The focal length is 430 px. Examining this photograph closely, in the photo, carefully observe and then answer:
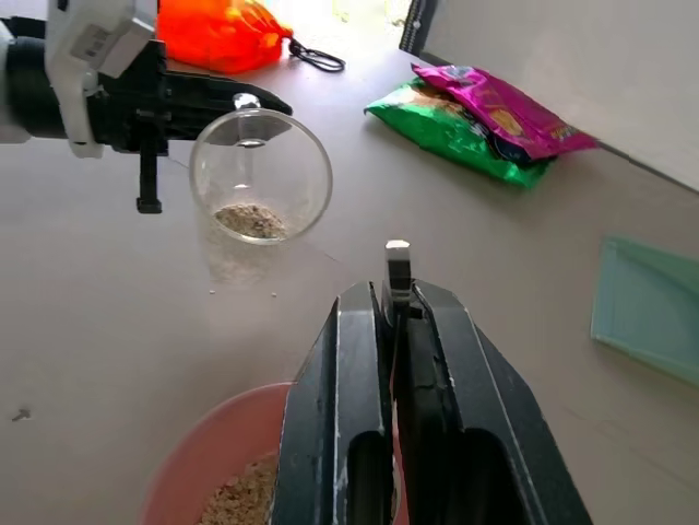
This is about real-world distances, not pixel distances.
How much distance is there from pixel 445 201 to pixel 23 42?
1.166 ft

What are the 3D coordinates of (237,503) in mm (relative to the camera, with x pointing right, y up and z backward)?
(-58, -127, -226)

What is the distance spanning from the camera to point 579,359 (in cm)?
35.1

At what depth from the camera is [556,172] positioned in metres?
0.524

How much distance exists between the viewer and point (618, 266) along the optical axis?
436 millimetres

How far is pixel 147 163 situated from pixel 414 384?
21.7cm

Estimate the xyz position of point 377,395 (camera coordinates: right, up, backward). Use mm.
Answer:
(4, -18, -61)

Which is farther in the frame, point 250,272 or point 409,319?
point 250,272

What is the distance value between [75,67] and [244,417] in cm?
18.5

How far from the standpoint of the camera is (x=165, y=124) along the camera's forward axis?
9.09 inches

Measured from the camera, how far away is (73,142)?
22.2 centimetres

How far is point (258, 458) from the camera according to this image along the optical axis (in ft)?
0.779

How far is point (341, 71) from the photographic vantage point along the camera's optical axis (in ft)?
1.864

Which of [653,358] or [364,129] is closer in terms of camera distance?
[653,358]

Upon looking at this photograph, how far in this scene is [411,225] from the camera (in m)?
0.408

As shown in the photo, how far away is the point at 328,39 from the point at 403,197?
32.4cm

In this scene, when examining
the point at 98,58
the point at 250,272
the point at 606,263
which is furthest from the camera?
the point at 606,263

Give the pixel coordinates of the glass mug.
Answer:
(260, 181)
